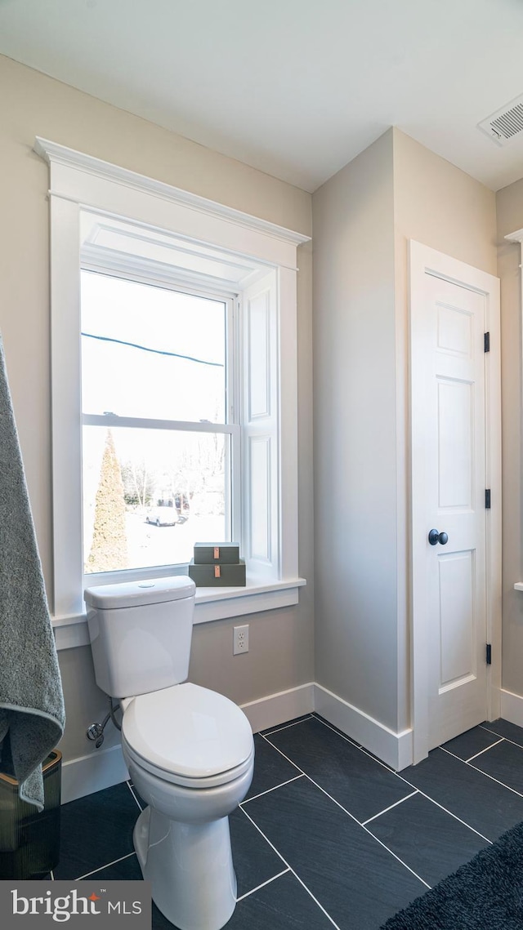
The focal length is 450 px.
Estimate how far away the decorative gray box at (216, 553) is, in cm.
200.8
